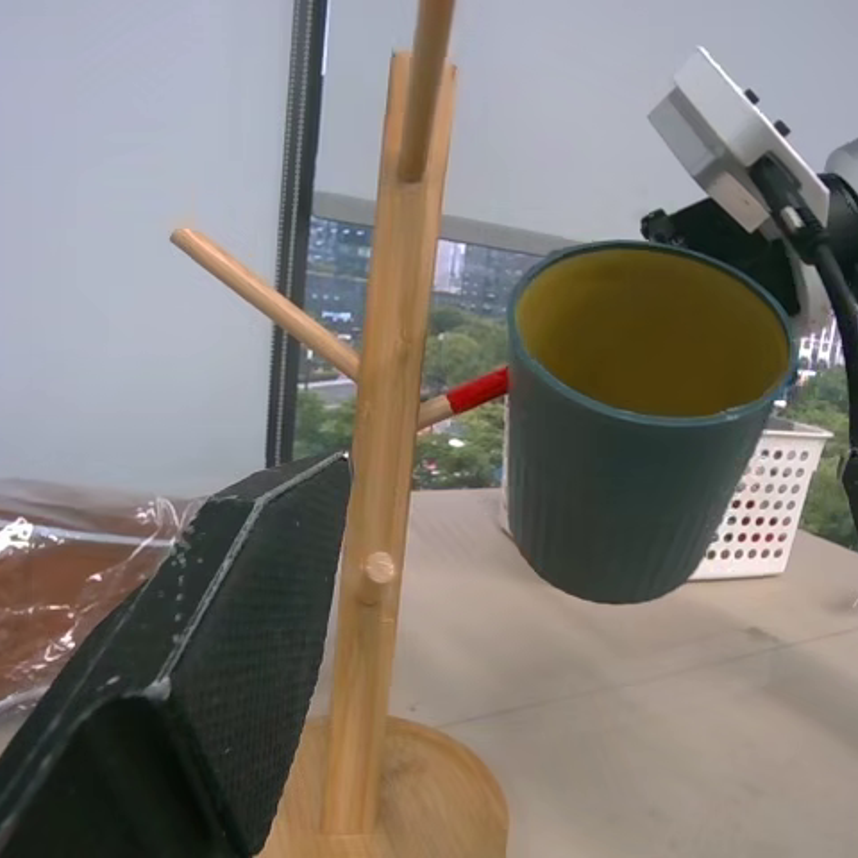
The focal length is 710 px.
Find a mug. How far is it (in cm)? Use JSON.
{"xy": [655, 433], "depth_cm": 17.8}
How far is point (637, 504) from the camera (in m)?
0.198
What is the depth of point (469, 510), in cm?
69.1
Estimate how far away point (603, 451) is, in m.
0.186
